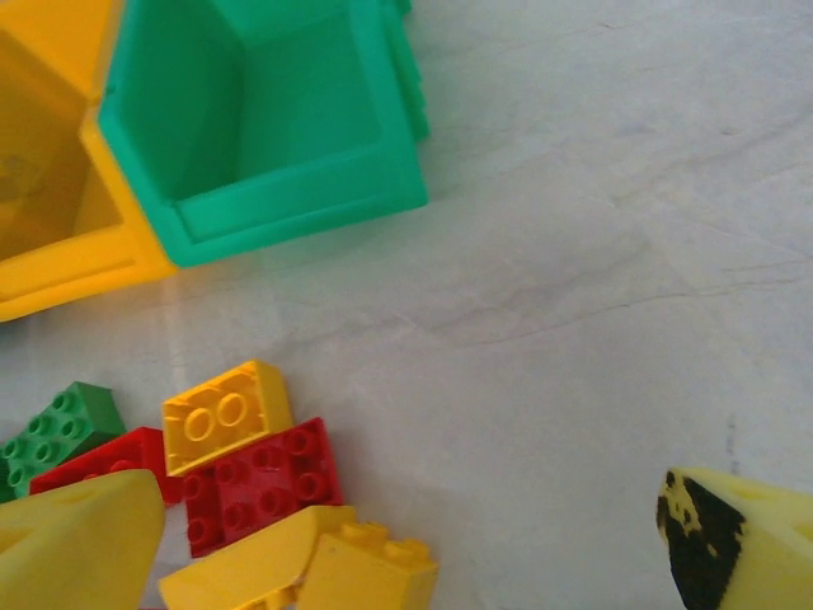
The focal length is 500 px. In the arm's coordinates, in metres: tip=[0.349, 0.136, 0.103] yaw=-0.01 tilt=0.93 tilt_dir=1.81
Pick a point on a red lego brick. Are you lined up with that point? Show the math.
Red lego brick: at (255, 486)
Spot straight below the gripper: (493, 513)
Offset right in the image ≈ -0.084 m
Offset up in the image ≈ 0.010 m
Image right, in the arm's axes = (cos(yaw), sin(yaw)) = (cos(-0.01), sin(-0.01)) = (1.000, -0.010)
Image up, in the arm's axes = (-sin(yaw), cos(yaw)) = (0.010, 1.000)
Move = offset right × image right + offset up × image up = -0.084 × (1.000, -0.010) + 0.010 × (0.010, 1.000) = (-0.084, 0.011) m
Goal = tip + move = (0.349, 0.136) + (-0.084, 0.011) = (0.265, 0.147) m
Distance to move = √((-0.084)² + 0.011²) = 0.085 m
Lined up (within 0.02 m)? 0.085 ≥ 0.02, so no
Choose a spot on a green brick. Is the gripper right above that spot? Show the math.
Green brick: at (80, 420)
Spot straight below the gripper: (493, 513)
Offset right in the image ≈ -0.181 m
Offset up in the image ≈ 0.042 m
Image right, in the arm's axes = (cos(yaw), sin(yaw)) = (cos(-0.01), sin(-0.01)) = (1.000, -0.010)
Image up, in the arm's axes = (-sin(yaw), cos(yaw)) = (0.010, 1.000)
Move = offset right × image right + offset up × image up = -0.181 × (1.000, -0.010) + 0.042 × (0.010, 1.000) = (-0.181, 0.044) m
Goal = tip + move = (0.349, 0.136) + (-0.181, 0.044) = (0.168, 0.180) m
Distance to move = √((-0.181)² + 0.044²) = 0.186 m
Lined up (within 0.02 m)? 0.186 ≥ 0.02, so no
